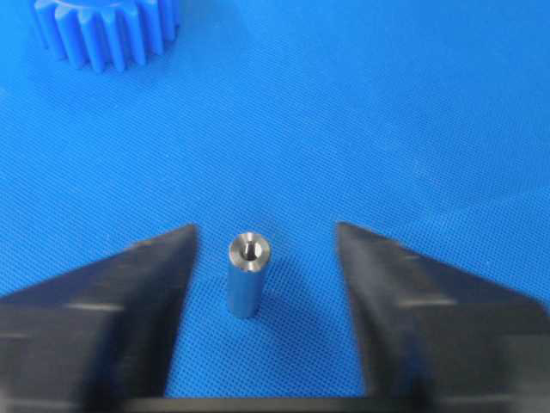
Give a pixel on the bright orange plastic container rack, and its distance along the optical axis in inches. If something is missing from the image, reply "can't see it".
can't see it

Let me know how far beyond the point at 528,383 the point at 473,112 sits along the viewing direction. [inches] Just the number.
6.6

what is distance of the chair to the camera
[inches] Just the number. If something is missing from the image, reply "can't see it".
can't see it

shaft visible? Reply YES or NO.
YES

